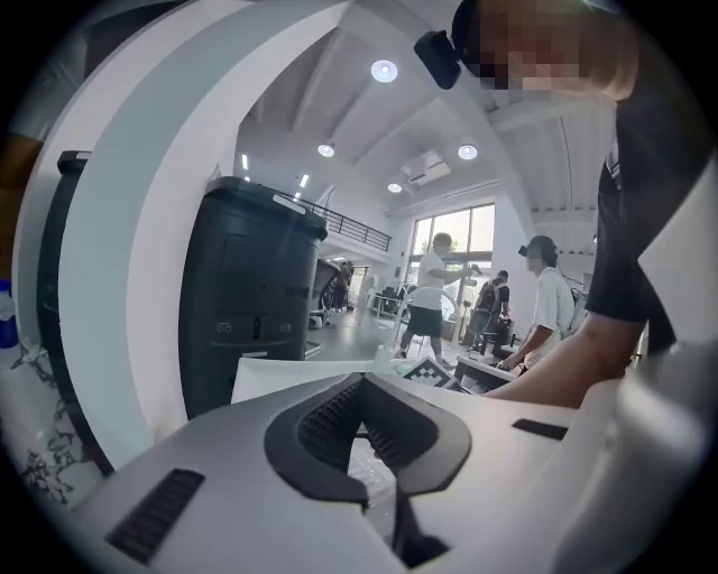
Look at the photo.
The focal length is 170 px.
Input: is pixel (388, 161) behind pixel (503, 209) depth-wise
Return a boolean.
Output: True
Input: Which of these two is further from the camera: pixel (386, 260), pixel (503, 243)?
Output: pixel (386, 260)
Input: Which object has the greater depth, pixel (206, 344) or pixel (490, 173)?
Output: pixel (490, 173)
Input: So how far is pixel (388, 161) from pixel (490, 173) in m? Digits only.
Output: 3.20
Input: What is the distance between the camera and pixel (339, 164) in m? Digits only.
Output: 5.25
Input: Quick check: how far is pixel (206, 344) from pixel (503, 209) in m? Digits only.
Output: 5.87
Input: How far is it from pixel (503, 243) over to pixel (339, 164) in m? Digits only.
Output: 5.76
